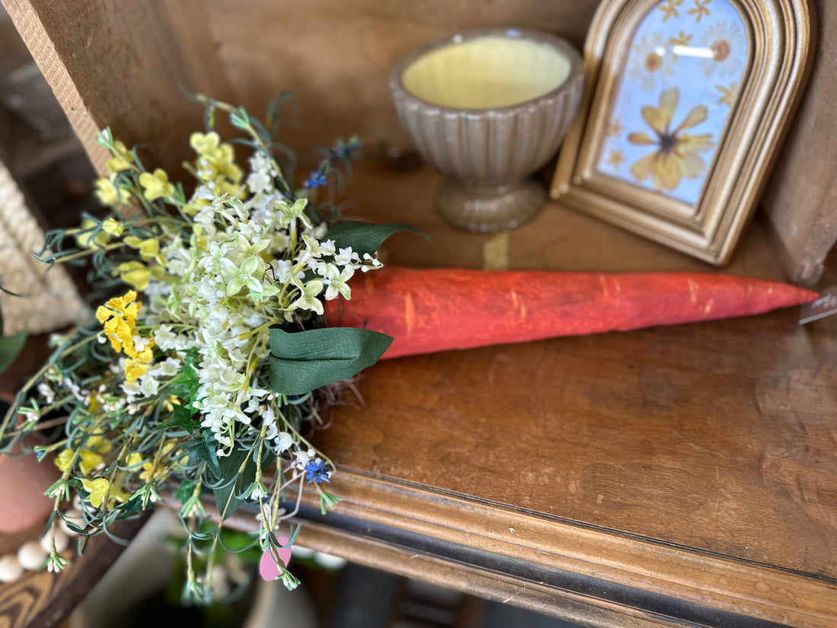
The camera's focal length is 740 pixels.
breadth of the yellow flower at pixel (x=671, y=144) = 8.0 cm
breadth of the white flower cluster at pixel (x=241, y=299) = 10.0 cm
object length the white flower cluster at pixel (x=241, y=299) = 16.3 cm
